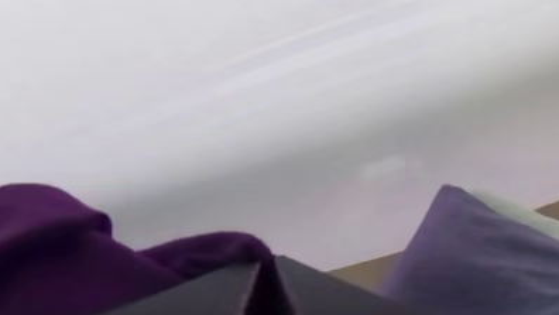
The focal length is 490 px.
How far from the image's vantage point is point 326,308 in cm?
6.5

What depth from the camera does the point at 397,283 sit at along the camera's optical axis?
1.457 feet

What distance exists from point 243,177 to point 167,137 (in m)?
0.107

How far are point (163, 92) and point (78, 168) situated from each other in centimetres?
15.8

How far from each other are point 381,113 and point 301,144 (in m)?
0.097

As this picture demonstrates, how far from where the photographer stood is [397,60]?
0.478 meters

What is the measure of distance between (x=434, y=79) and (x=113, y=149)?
0.362m

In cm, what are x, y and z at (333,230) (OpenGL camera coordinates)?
(7.6, -10.2, -66.8)

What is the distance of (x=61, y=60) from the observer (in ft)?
1.426

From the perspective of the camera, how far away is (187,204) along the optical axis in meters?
0.600

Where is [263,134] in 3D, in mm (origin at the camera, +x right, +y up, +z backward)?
(-18, 25, -533)

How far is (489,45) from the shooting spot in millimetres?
473

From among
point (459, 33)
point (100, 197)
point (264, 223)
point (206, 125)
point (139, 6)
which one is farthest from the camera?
point (264, 223)

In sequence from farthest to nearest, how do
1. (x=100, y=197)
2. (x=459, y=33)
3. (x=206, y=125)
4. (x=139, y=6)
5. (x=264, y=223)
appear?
(x=264, y=223), (x=100, y=197), (x=206, y=125), (x=459, y=33), (x=139, y=6)

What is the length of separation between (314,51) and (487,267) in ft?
0.856

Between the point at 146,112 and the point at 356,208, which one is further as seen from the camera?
the point at 356,208

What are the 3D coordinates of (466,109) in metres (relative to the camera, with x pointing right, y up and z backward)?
(0.217, 0.055, -0.533)

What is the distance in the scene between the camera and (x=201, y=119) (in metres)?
0.509

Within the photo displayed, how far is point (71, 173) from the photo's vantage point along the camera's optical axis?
54.5 centimetres

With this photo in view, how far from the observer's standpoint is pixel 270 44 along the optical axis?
45.1 centimetres

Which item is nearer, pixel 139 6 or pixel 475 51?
pixel 139 6

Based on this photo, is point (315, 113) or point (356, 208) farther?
point (356, 208)
